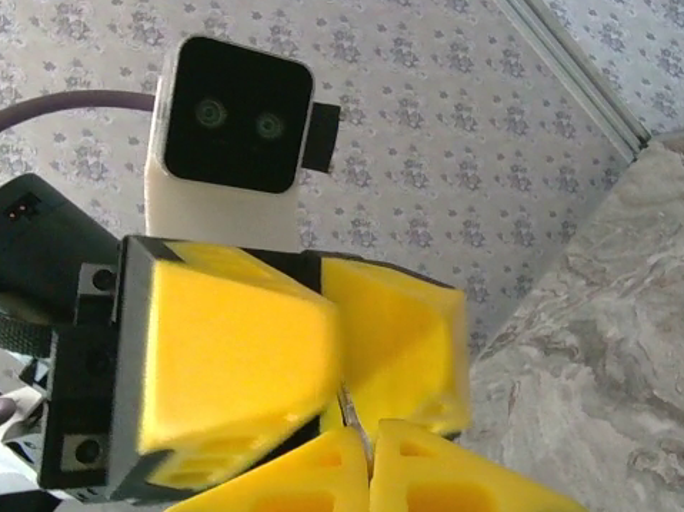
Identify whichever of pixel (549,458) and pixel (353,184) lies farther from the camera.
Pixel (353,184)
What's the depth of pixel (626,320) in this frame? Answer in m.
0.60 meters
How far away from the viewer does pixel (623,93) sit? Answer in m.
0.81 meters
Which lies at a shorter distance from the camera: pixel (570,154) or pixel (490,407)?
Pixel (490,407)
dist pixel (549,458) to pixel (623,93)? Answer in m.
0.56 meters
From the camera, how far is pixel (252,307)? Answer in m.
0.08 meters
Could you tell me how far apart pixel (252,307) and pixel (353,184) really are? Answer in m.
0.70 meters
